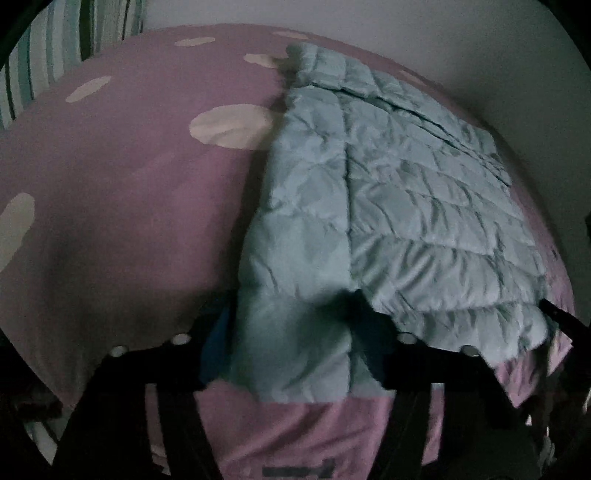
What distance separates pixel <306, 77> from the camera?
23.1 centimeters
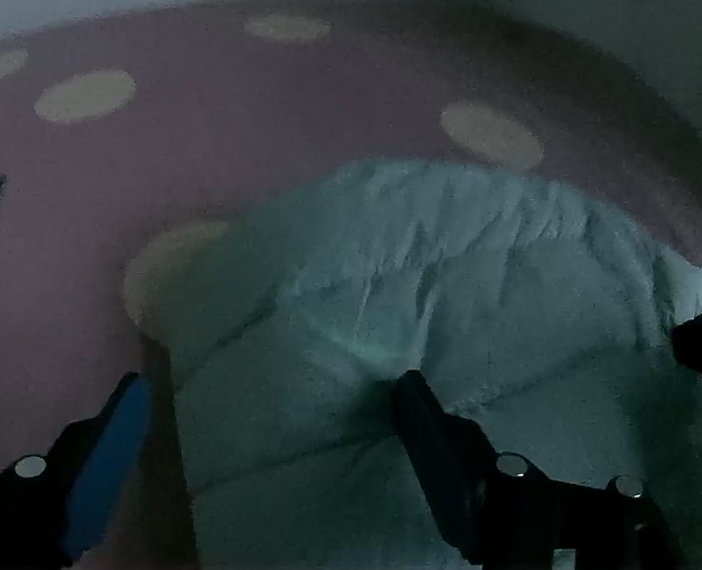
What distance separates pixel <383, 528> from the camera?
9.8 centimeters
